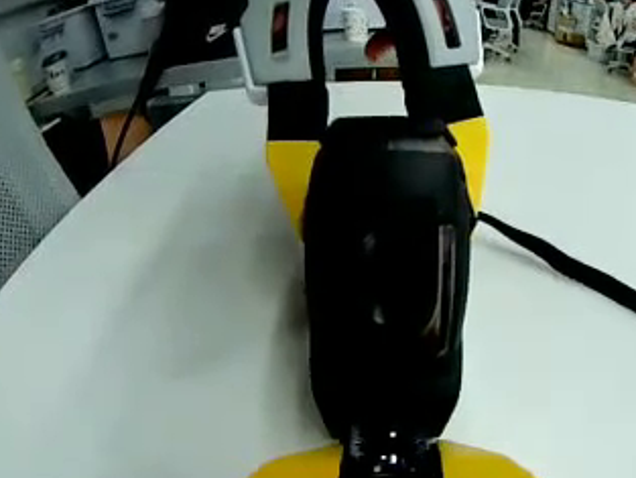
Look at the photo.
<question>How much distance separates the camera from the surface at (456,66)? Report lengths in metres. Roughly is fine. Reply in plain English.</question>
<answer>0.15 meters or so.</answer>
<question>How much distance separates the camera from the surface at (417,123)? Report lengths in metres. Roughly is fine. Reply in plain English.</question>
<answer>0.12 meters or so.</answer>
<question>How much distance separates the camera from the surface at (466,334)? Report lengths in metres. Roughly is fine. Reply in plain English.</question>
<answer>0.16 meters or so.</answer>
